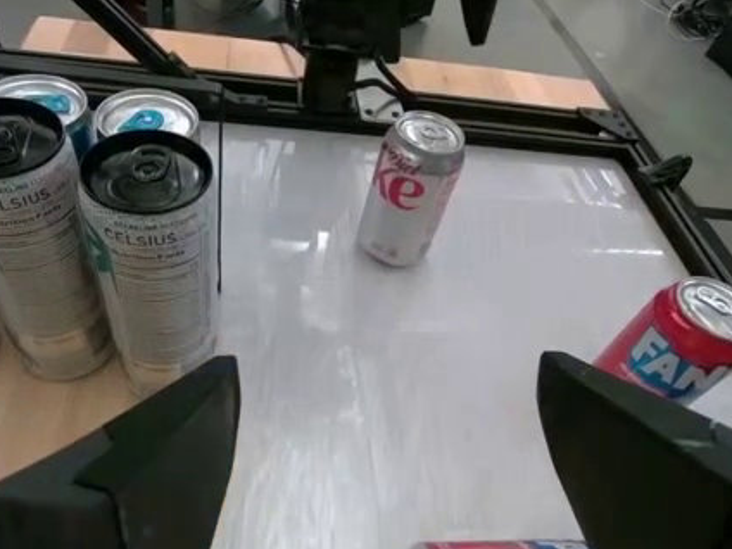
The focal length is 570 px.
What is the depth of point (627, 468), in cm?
7.9
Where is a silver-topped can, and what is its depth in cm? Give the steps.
Location: (50, 90)
Opposite edges: (6, 78), (92, 130)
Size in the image = √((92 - 6)² + (130 - 78)²) = 100 px
Physical size ≈ 5.3 cm
Depth = focal length · physical size / size in the image = 570 · 5.3 / 100 = 30.2 cm
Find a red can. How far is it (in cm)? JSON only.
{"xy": [687, 340], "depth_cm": 34.6}
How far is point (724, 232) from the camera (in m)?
1.930
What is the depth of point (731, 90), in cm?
267.7
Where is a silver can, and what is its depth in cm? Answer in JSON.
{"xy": [418, 164], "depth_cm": 41.6}
